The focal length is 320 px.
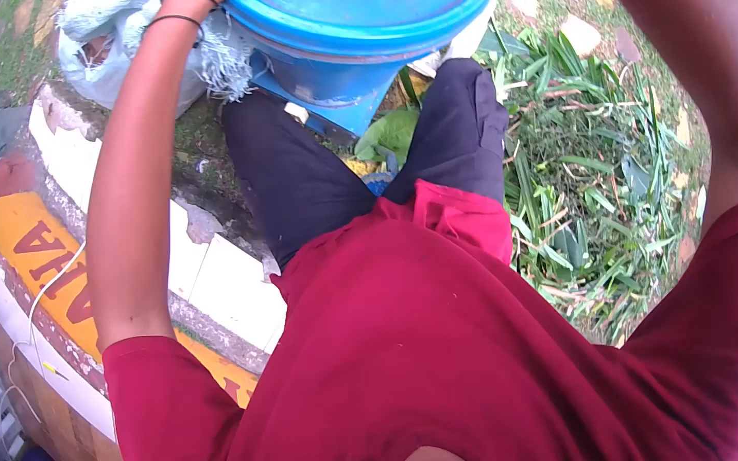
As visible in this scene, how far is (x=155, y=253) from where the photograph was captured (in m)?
0.217

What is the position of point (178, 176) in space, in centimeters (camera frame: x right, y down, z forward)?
(-65.6, -17.5, 93.4)

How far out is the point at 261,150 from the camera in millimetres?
484

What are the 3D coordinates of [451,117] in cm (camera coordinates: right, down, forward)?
(14.6, -20.1, 52.4)

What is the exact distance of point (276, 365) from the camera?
0.268 m

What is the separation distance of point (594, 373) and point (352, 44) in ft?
1.004

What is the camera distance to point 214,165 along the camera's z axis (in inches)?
39.61

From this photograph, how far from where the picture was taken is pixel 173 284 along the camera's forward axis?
93.0 cm

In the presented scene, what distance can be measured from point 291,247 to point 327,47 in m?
0.345

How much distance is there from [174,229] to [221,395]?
0.792 metres

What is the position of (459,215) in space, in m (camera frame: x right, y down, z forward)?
(0.137, -0.022, 0.470)

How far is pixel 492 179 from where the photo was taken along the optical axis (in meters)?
0.490

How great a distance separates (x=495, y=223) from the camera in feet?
1.504

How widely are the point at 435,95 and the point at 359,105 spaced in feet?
0.512

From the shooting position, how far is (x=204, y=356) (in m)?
0.911

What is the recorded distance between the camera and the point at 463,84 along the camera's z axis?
20.67 inches

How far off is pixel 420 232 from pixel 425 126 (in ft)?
0.856
